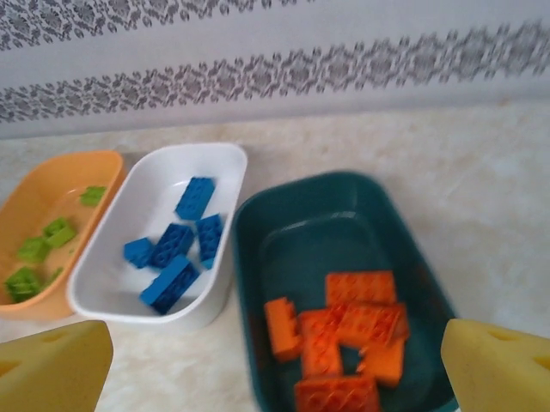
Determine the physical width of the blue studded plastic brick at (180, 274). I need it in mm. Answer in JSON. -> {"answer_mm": 33}
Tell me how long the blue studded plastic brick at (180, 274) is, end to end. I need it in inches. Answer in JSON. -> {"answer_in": 2.3}
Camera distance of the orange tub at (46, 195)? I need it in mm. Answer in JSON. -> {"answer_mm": 511}
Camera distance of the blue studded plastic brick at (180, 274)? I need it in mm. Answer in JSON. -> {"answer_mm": 373}
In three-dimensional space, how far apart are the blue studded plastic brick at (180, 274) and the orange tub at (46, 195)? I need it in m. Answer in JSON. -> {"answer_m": 0.296}
